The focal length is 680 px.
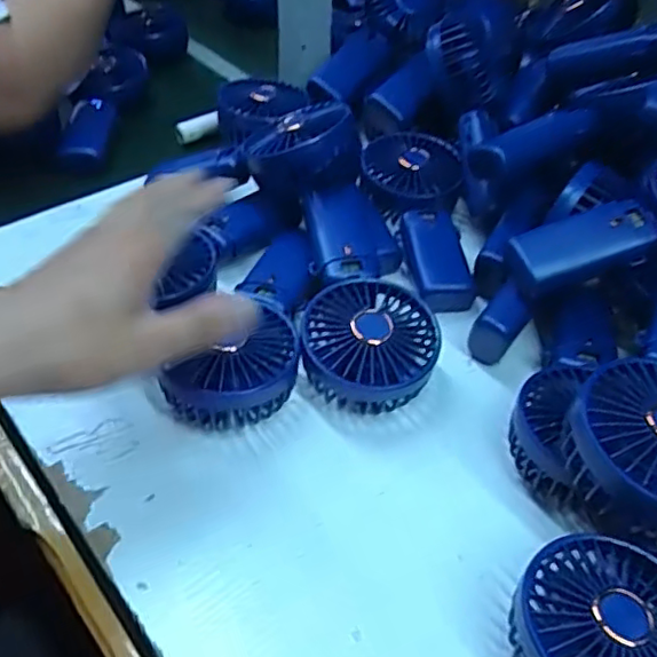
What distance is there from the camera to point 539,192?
51.6 centimetres

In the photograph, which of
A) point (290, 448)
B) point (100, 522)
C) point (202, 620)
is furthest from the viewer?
point (290, 448)

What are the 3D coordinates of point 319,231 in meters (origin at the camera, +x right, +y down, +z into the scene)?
(-0.006, -0.068, 0.483)

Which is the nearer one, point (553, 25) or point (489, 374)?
point (489, 374)

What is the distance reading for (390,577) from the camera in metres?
0.36

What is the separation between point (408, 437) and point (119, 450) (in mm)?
175

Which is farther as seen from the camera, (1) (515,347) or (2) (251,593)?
(1) (515,347)

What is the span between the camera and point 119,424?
1.375ft

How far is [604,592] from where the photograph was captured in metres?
0.32

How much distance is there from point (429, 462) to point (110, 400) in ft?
0.66

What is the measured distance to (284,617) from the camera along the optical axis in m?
0.34

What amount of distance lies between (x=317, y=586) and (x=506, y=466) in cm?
13.8

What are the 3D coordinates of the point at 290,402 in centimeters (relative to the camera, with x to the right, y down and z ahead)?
(-2.5, 4.7, 43.7)

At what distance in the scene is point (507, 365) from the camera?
1.566ft

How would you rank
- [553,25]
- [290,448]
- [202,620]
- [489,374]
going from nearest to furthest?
[202,620] < [290,448] < [489,374] < [553,25]

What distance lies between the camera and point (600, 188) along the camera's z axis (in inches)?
19.13

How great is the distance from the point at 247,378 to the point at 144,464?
0.256 feet

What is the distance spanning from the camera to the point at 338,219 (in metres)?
0.49

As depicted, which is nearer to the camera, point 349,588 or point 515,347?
point 349,588

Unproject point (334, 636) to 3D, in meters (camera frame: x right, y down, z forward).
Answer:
(0.003, 0.152, 0.338)

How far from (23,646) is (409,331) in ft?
1.30

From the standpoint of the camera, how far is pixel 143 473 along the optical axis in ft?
1.30

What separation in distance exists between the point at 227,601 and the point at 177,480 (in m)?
0.08
